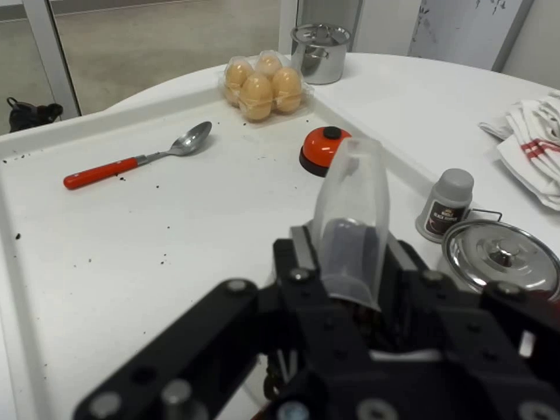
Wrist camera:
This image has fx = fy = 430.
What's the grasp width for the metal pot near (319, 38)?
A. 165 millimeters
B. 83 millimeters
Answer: B
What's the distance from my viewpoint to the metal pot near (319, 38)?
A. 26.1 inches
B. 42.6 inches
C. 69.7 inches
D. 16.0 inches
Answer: A
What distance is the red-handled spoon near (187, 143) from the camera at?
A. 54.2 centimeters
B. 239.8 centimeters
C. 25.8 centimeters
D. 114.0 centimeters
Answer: A
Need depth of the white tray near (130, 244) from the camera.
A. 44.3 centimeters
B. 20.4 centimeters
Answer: A
